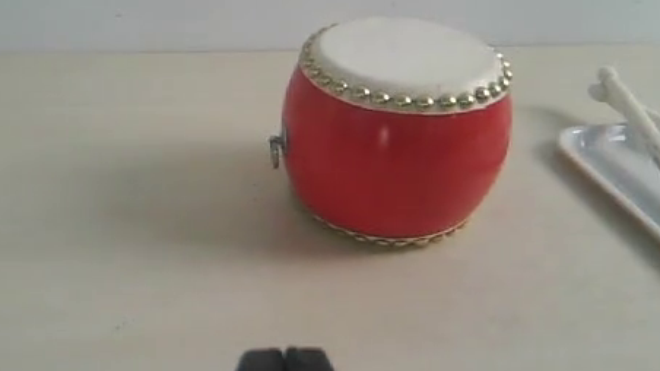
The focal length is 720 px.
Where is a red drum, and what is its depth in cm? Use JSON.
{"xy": [393, 140], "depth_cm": 38.3}
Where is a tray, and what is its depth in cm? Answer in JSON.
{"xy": [615, 162], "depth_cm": 52.8}
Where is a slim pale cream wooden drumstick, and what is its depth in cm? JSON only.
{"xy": [611, 89], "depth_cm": 57.3}
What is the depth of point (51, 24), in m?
0.640
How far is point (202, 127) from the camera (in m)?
0.552
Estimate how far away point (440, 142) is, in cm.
38.3
